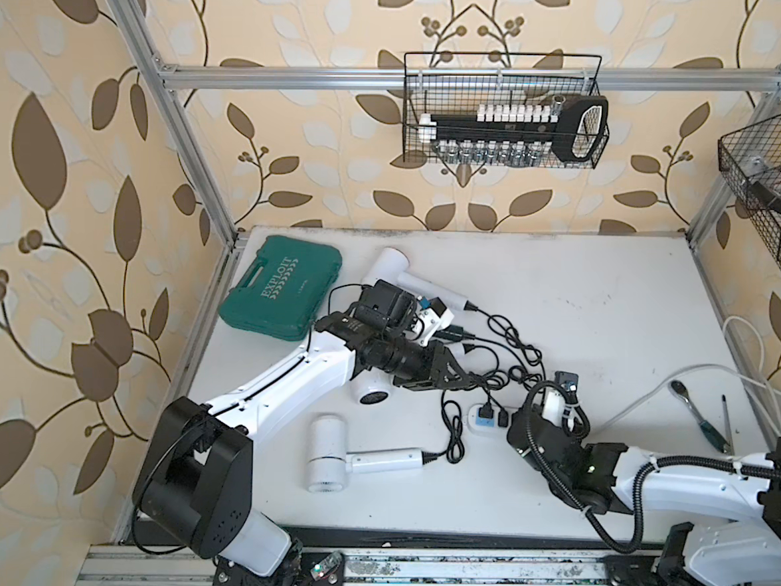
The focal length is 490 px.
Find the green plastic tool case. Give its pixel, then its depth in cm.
(280, 290), 105.6 cm
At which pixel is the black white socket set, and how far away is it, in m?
(576, 129), 0.857 m
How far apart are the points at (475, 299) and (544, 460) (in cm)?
49.5
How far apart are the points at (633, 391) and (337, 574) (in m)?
0.625
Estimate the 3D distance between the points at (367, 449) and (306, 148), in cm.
64.7
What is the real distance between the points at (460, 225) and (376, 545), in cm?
74.8
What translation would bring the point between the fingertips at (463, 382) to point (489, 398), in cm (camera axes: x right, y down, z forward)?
4.9, 4.2, 6.4
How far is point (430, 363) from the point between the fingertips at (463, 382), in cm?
10.8
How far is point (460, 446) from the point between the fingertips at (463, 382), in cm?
15.5
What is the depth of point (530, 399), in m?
0.667
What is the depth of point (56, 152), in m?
0.725
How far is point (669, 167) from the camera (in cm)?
110.8
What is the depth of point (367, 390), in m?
0.909
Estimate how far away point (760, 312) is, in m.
1.035
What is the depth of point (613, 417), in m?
0.922
